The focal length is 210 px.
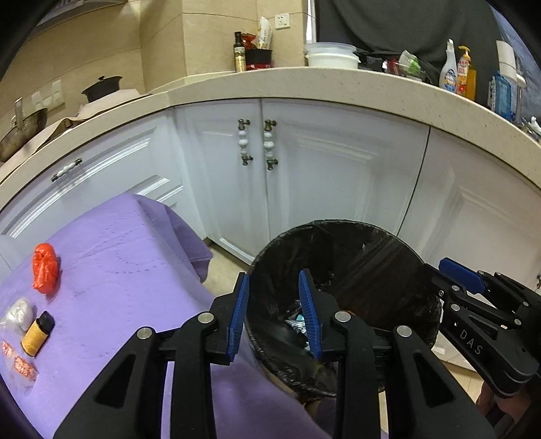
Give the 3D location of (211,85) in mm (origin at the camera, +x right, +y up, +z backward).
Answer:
(-152, 347, -408)

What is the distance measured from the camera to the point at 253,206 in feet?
2.016

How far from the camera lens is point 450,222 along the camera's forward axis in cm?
27.8

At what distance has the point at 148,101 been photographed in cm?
48.4

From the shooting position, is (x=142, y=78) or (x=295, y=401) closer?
(x=295, y=401)

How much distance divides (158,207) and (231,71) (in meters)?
0.762

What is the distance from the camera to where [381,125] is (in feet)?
0.922

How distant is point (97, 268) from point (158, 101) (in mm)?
595

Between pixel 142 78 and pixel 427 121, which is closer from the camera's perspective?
pixel 427 121

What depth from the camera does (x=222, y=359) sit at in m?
0.064

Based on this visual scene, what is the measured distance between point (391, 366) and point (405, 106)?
313mm

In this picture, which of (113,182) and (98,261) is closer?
(98,261)

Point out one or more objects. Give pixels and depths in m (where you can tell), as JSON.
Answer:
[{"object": "purple-covered table", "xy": [112, 257], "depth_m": 0.194}, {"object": "black liner", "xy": [372, 257], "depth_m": 0.321}, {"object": "speckled counter", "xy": [338, 84], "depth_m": 0.259}, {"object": "red crumpled bag", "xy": [46, 268]}, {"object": "black cap", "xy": [46, 321]}, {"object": "white plastic wad", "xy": [20, 312]}]

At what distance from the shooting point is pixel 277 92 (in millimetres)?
333

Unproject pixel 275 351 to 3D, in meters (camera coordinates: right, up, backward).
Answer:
(0.002, -0.146, -0.213)

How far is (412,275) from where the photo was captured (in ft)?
0.867

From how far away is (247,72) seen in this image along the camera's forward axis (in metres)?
0.335
